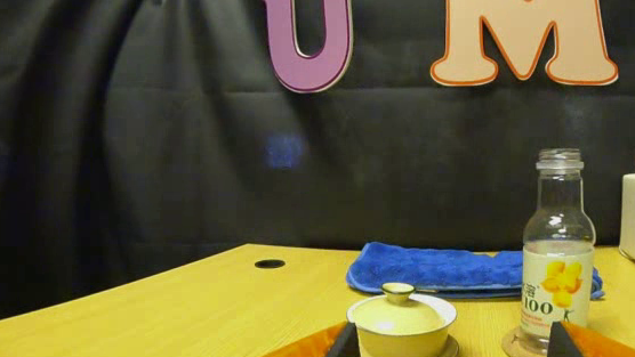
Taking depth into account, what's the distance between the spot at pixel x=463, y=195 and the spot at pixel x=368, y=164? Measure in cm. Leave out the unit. 18.4
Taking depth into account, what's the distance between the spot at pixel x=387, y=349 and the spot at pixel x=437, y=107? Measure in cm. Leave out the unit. 48.6
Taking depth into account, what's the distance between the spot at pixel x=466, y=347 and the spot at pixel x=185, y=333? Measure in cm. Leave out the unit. 28.2
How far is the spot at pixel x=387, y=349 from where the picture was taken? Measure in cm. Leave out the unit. 24.0
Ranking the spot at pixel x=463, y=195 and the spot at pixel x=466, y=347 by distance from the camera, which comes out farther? spot at pixel x=463, y=195
